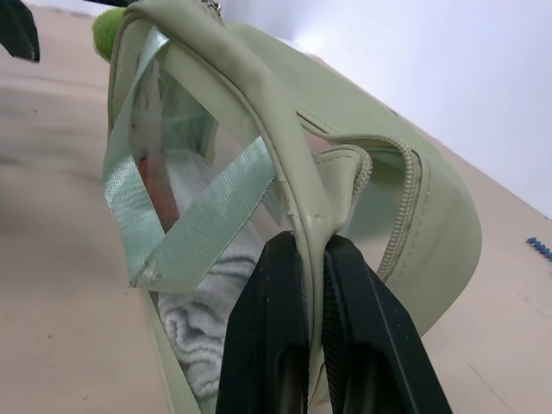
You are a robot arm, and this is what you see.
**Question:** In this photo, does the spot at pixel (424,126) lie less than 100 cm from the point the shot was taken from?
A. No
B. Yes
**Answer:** B. Yes

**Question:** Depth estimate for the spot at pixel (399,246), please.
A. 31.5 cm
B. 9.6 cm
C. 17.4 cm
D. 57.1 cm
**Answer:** B. 9.6 cm

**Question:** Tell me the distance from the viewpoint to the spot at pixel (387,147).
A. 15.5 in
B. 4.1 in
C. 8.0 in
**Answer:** B. 4.1 in

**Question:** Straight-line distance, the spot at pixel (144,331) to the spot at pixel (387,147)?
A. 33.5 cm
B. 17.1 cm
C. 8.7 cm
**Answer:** B. 17.1 cm

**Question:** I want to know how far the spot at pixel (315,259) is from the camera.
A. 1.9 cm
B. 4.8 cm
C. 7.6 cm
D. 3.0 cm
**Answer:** C. 7.6 cm

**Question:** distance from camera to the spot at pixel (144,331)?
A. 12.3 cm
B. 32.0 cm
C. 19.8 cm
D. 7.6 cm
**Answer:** C. 19.8 cm

